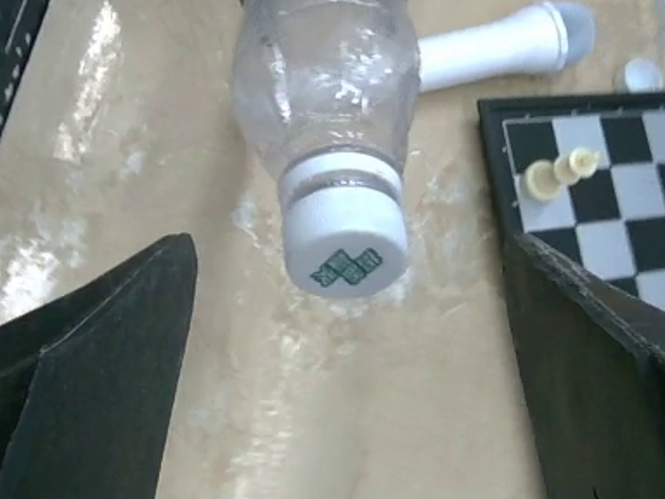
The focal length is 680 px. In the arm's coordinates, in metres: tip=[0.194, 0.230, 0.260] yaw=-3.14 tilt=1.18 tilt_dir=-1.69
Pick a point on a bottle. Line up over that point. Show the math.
Bottle: at (324, 87)
Where the gripper would land: (343, 253)
Error right in the image ≈ -0.002 m
Error up in the image ≈ 0.045 m
Image right, in the arm's axes = (cos(yaw), sin(yaw)) = (cos(-3.14), sin(-3.14)) = (-1.000, -0.002)
Image up, in the arm's axes = (-sin(yaw), cos(yaw)) = (0.002, -1.000)
Move = error right × image right + error up × image up = -0.002 × (-1.000, -0.002) + 0.045 × (0.002, -1.000) = (0.002, -0.045) m
Target = tip + move = (0.194, 0.230) + (0.002, -0.045) = (0.196, 0.185) m
Distance to move = √(0.002² + (-0.045)²) = 0.045 m
Lined up before moving (within 0.02 m)? 0.045 ≥ 0.02, so no
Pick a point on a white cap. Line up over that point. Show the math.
White cap: at (343, 231)
Where the gripper would land: (343, 253)
Error right in the image ≈ -0.001 m
Error up in the image ≈ 0.004 m
Image right, in the arm's axes = (cos(yaw), sin(yaw)) = (cos(-3.14), sin(-3.14)) = (-1.000, -0.002)
Image up, in the arm's axes = (-sin(yaw), cos(yaw)) = (0.002, -1.000)
Move = error right × image right + error up × image up = -0.001 × (-1.000, -0.002) + 0.004 × (0.002, -1.000) = (0.001, -0.004) m
Target = tip + move = (0.194, 0.230) + (0.001, -0.004) = (0.195, 0.226) m
Distance to move = √(0.001² + (-0.004)²) = 0.004 m
Lined up before moving (within 0.02 m)? 0.004 < 0.02, so yes
